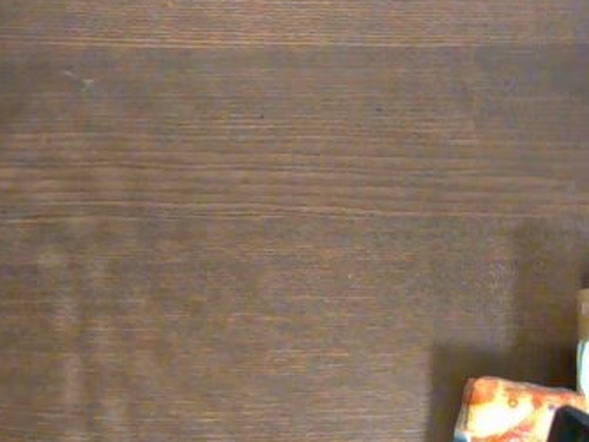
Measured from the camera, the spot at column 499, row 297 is 31cm away.
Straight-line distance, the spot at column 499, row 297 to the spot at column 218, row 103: 19cm.
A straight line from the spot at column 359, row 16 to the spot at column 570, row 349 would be 22cm long.
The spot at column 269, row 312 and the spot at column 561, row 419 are 22cm apart.
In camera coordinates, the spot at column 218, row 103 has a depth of 34cm.
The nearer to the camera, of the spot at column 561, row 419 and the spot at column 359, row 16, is the spot at column 561, row 419.
